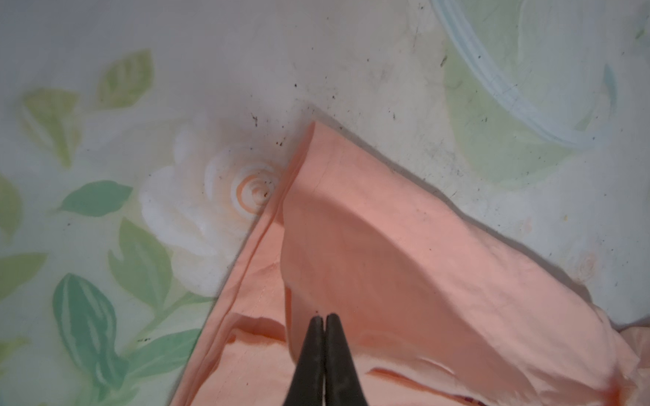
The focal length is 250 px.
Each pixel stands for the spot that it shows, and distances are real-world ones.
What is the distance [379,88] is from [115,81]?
0.139 metres

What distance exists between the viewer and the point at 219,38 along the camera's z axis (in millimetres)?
122

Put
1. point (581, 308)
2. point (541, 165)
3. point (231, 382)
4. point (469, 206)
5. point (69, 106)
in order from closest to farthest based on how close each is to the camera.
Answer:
point (69, 106)
point (231, 382)
point (469, 206)
point (541, 165)
point (581, 308)

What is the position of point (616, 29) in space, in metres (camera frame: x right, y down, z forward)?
(0.276, -0.153, 0.227)

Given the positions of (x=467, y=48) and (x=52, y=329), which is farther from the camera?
(x=467, y=48)

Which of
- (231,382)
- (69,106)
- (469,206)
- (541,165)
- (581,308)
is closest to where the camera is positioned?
(69,106)

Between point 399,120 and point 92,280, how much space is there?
0.192 metres

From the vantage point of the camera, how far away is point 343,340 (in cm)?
8.1

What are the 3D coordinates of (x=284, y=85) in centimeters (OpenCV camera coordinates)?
(-2.3, -6.2, 13.6)

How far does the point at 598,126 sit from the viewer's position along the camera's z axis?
0.247 meters

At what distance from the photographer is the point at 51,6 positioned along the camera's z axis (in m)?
0.099

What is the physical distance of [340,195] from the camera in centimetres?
15.6

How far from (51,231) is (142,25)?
9.8 cm

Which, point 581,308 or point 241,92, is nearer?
point 241,92

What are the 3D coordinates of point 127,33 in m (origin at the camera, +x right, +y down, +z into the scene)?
(-0.090, -0.072, 0.109)

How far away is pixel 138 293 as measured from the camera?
0.441 feet

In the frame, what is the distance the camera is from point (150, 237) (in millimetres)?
130

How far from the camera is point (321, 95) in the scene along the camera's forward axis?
145 millimetres

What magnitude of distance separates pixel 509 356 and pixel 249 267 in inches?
11.51

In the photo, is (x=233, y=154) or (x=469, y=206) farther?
(x=469, y=206)

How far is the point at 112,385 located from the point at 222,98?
0.157 meters

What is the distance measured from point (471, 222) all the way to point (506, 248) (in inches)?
1.89

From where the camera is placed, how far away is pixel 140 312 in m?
0.137
